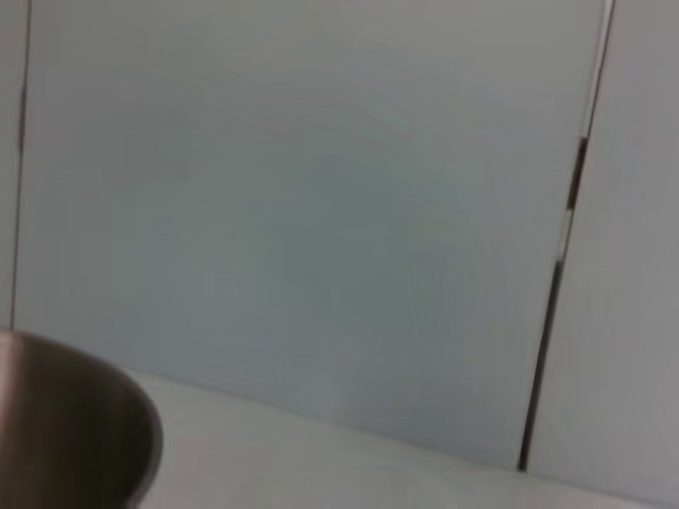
Is the point at 626,239 at a shallower depth than the point at 341,385?
Yes.

Measure the point at 341,385 to the point at 559,400, straight line. Use m. Tell me briefly.
I get 0.136 meters.

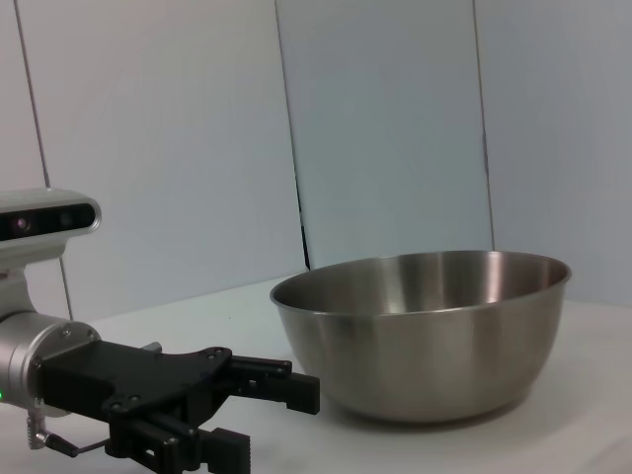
Is the point at 359,177 at a shallower depth than the point at 310,409?
No.

Measure the point at 310,409 to the point at 485,215, straight line. Use m. Tell me briefly.
I get 0.462 meters.

